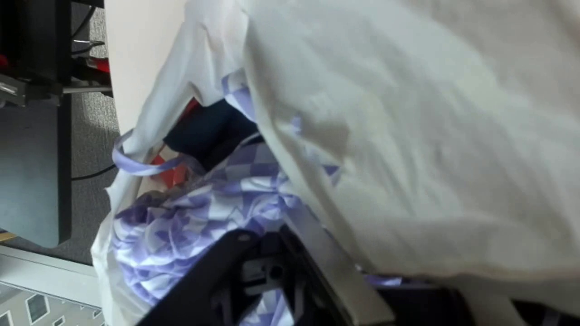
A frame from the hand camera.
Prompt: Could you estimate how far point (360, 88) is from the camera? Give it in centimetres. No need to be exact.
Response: about 16 centimetres

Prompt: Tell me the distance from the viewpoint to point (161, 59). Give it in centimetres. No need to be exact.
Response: about 25 centimetres

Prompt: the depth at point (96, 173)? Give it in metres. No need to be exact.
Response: about 1.27 metres

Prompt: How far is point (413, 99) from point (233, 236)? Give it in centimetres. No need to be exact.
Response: about 10 centimetres

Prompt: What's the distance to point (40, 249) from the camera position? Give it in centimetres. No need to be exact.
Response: about 150 centimetres

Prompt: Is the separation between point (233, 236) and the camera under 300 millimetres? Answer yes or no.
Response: yes

